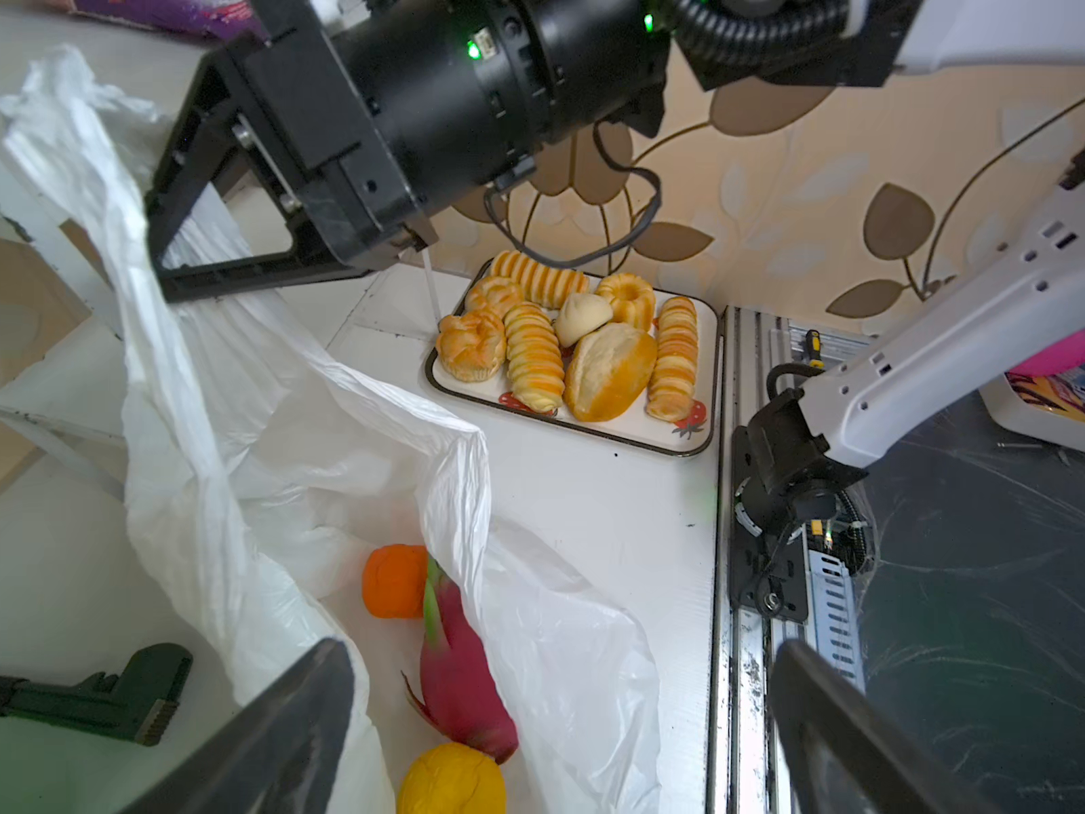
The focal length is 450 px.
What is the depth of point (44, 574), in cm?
40.7
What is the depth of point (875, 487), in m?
0.512
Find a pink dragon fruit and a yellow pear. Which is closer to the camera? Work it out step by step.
Pink dragon fruit: pixel (460, 677), depth ≈ 31.1 cm
Yellow pear: pixel (454, 782), depth ≈ 27.4 cm
Compare the depths: 27.4 < 31.1
Closer: yellow pear
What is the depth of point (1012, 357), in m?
0.275
